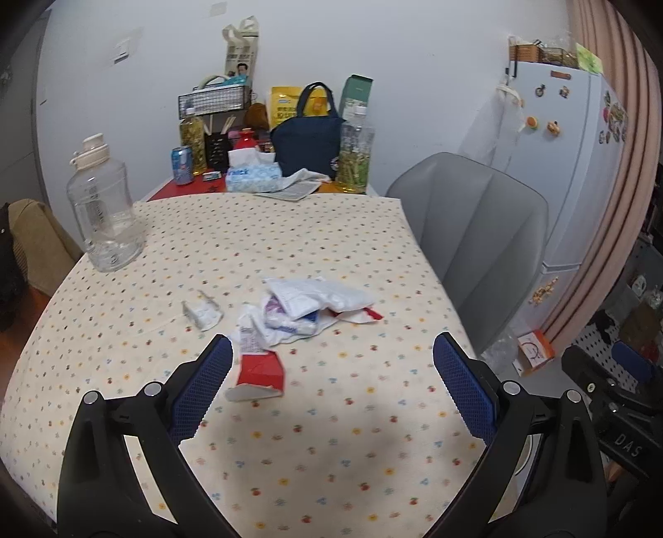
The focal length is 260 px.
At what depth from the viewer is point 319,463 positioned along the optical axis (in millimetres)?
167

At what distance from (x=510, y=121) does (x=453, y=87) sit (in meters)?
0.304

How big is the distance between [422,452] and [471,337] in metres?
0.469

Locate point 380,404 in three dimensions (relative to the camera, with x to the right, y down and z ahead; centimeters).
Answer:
(4.8, 13.6, 21.8)

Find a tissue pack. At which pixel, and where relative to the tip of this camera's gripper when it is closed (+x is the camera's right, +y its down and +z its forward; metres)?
[253, 176], offset (-0.187, -0.249, 0.440)

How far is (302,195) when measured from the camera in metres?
0.603

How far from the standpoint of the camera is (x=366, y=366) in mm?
255

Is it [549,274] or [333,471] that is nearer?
[333,471]

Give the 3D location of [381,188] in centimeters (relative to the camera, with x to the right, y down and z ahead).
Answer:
(22.8, -35.0, 111.5)

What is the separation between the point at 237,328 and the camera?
0.273m

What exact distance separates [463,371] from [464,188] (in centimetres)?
66.8

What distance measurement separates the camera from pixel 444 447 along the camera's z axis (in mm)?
178

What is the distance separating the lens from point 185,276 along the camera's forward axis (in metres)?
0.337

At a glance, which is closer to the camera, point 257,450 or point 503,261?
point 257,450

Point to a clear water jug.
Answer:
(104, 207)

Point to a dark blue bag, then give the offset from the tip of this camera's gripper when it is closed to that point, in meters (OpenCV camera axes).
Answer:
(309, 141), offset (-0.060, -0.375, 0.511)

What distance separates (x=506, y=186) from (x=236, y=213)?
2.181ft

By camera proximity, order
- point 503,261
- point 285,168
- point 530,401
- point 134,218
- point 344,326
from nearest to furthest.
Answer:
point 530,401 < point 344,326 < point 134,218 < point 503,261 < point 285,168

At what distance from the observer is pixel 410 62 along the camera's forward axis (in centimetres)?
76.5

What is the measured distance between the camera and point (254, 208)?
52.8cm

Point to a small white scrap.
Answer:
(202, 313)
